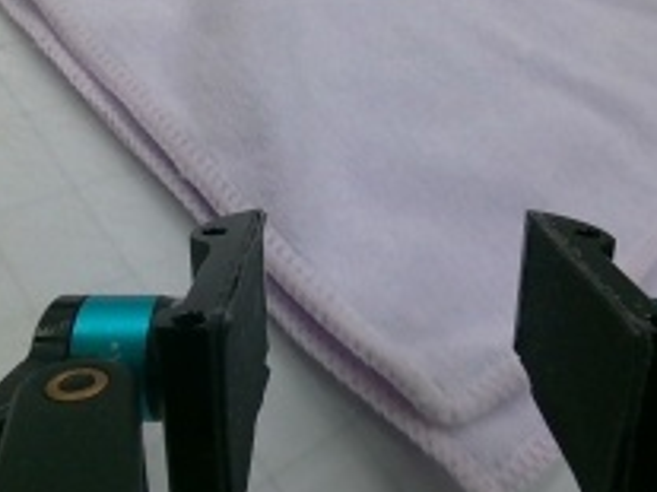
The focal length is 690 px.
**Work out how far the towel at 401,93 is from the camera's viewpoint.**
19.9 centimetres or so.

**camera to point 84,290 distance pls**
Estimated at 13.1 centimetres.

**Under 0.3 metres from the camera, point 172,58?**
Yes

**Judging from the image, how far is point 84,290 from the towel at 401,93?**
Close to 10.9 centimetres.

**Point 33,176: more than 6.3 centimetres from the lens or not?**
Yes

